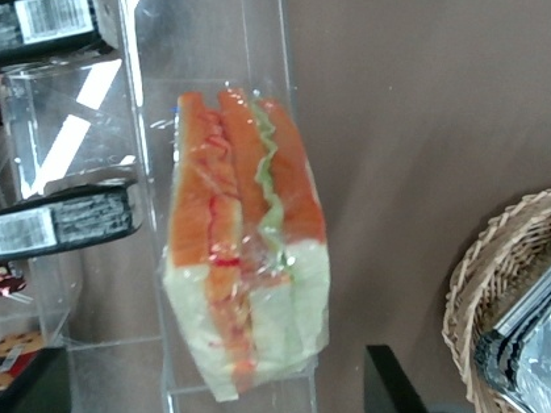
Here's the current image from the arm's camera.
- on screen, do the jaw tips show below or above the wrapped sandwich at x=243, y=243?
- Below
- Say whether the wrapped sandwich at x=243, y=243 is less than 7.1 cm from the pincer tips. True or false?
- True
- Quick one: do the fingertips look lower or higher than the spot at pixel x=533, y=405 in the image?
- Higher
